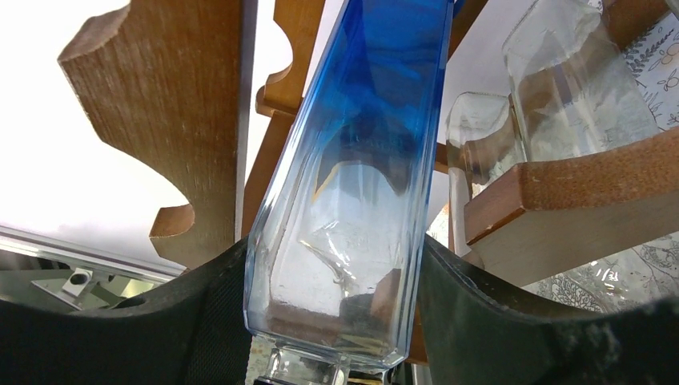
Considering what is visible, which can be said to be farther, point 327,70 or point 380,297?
point 327,70

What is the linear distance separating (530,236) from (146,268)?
2.594ft

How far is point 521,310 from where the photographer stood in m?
0.068

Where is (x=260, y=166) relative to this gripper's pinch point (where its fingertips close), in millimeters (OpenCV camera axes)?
(-76, -46, 175)

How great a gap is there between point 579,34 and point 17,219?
36.26 inches

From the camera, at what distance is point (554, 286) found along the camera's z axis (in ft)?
0.849

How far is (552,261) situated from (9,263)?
98.1 centimetres

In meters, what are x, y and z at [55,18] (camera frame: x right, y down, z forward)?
(-0.347, -0.215, 0.414)

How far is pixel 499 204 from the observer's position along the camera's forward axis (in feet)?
0.316

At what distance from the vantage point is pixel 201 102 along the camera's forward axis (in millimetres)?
76

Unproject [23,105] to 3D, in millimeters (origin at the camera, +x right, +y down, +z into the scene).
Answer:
(-464, -132, 498)

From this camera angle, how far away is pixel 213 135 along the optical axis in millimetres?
85

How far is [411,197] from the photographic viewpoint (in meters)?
0.121

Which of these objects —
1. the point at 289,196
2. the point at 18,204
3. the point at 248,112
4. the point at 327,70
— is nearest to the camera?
the point at 248,112

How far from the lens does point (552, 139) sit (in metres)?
0.267

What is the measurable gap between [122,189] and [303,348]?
61.8 centimetres

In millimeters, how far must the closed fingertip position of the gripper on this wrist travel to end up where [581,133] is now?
215

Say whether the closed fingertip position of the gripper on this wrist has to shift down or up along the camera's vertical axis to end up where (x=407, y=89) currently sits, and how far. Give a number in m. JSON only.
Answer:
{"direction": "up", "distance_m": 0.062}

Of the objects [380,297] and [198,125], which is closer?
[198,125]

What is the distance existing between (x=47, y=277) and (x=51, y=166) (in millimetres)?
279

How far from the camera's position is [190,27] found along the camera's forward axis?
2.39 inches

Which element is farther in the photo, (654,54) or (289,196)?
(654,54)

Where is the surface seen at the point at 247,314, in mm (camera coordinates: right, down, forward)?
(-28, 34, 101)

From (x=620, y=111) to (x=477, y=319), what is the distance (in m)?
0.241

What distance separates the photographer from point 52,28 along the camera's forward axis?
1.386 ft

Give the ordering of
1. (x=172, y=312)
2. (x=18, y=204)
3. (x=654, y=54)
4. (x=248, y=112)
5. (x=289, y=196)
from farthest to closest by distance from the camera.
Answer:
(x=18, y=204)
(x=654, y=54)
(x=289, y=196)
(x=248, y=112)
(x=172, y=312)

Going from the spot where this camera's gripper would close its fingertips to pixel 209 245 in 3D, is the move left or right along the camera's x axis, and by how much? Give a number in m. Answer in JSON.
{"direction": "left", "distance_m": 0.057}
